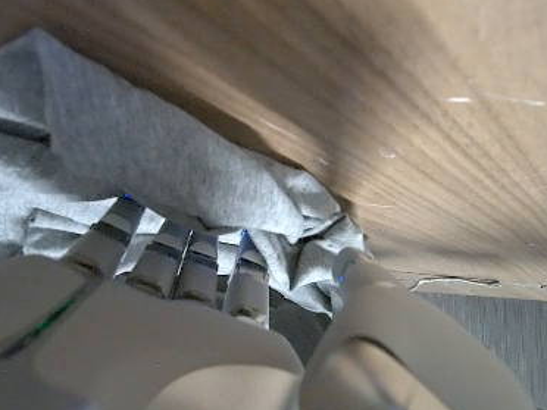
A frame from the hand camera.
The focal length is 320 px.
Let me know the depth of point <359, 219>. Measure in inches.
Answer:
8.9
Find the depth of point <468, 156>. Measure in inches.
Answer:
5.1
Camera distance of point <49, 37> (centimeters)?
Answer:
7.6
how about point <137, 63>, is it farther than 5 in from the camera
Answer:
Nope
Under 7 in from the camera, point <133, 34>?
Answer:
Yep
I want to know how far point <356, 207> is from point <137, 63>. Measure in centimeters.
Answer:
14.7
